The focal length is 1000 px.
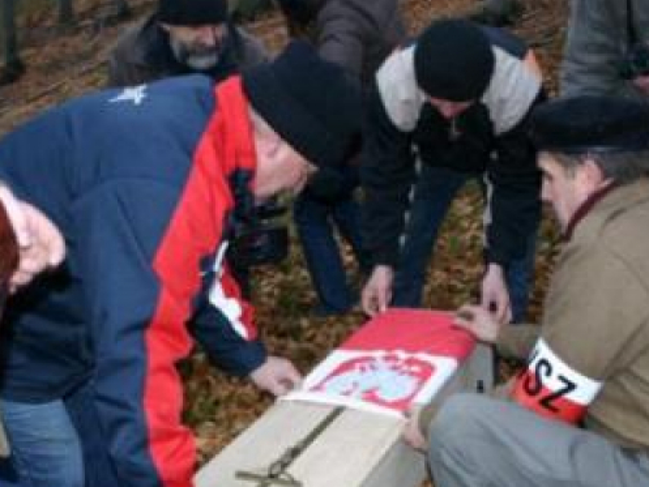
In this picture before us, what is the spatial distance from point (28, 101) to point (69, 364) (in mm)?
17693

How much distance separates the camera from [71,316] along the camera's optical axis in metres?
3.29

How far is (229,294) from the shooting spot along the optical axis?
386cm

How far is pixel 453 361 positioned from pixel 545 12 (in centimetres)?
1036

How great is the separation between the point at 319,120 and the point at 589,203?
3.44 feet

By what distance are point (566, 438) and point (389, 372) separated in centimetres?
102

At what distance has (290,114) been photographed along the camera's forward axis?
2.95 m

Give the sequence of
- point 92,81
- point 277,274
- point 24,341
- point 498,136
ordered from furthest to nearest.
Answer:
1. point 92,81
2. point 277,274
3. point 498,136
4. point 24,341

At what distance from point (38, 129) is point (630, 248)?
73.6 inches

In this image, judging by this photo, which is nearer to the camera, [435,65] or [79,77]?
[435,65]

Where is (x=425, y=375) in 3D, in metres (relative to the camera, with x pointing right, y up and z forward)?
(0.42, -0.55, 4.19)

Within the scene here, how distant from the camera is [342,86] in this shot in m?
3.03

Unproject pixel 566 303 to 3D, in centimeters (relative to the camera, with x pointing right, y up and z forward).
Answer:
(78, -19, 326)

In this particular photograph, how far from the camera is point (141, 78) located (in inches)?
219

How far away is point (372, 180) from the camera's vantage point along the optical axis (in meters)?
5.27

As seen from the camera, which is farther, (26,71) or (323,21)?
(26,71)

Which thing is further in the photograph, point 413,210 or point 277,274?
point 277,274

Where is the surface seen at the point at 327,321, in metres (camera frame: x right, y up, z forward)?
(0.02, -0.50, 6.40)

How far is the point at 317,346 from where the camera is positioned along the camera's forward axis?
6.12 metres

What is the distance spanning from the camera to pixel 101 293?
2.71 m

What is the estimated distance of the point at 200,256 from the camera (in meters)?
2.87

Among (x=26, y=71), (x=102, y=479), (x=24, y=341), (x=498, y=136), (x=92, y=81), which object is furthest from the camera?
(x=26, y=71)

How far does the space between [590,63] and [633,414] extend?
207 cm
